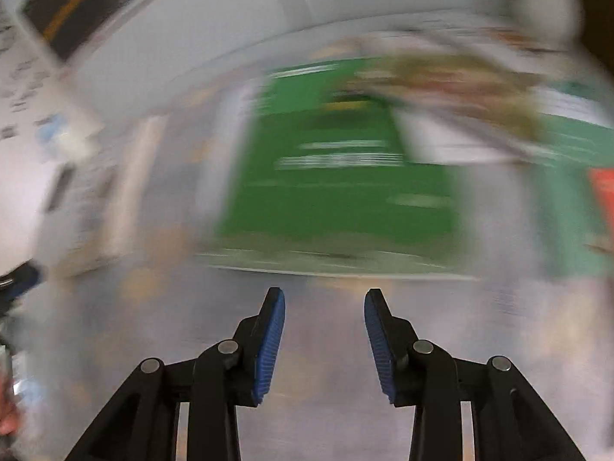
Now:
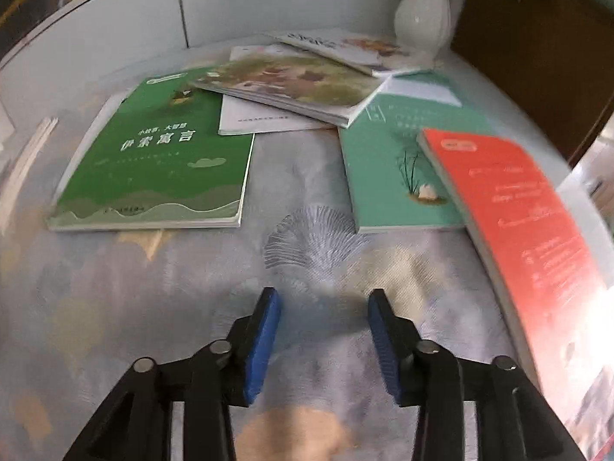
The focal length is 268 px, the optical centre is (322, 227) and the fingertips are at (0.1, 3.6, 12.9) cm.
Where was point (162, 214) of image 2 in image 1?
[383, 264]
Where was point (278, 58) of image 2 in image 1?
[432, 55]
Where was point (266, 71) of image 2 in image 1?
[431, 77]
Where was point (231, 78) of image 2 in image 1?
[394, 84]
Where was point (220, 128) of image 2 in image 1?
[410, 153]
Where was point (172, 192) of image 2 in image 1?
[385, 237]
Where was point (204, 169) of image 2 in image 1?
[411, 208]
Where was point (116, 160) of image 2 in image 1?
[282, 184]
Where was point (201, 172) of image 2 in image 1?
[410, 212]
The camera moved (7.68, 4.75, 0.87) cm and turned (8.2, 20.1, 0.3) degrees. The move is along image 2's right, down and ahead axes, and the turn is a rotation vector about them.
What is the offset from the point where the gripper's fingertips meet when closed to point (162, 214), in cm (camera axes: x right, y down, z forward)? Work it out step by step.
Same point in image 1: (383, 264)
Lens distortion: too large to triangulate
Estimated depth ≈ 13.6 cm
Right of the camera ≈ -9.3 cm
Down from the camera ≈ -0.8 cm
Offset = (right, down, depth) − fingertips = (-9.3, -0.8, 13.6) − (0.1, 3.6, 12.9) = (-9.4, -4.4, 0.7) cm
Is that point where the fingertips would close? no
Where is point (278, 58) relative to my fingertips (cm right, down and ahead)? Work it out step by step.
Same point in image 1: (432, 55)
Lens distortion: large, but it has little effect on this depth
Without the rotation = (432, 55) rotated by (-8.2, -20.1, -0.3) degrees = (328, 114)
Shift in y = 114 − 58 = 56 px
Pixels from centre = 114 − 227 = -113 px
Depth = (focal length × move down − pixels from centre × move ahead) / shift = (268 × 4.75 − (-113) × 0.87) / 56 = (1273 − (-98.31)) / 56 = 1371.31 / 56 = 24.5 cm
Right of the camera ≈ -4.7 cm
Down from the camera ≈ -18.3 cm
Offset = (right, down, depth) − fingertips = (-4.7, -18.3, 24.5) − (0.1, 3.6, 12.9) = (-4.8, -21.9, 11.6) cm
Is that point where the fingertips would close? no
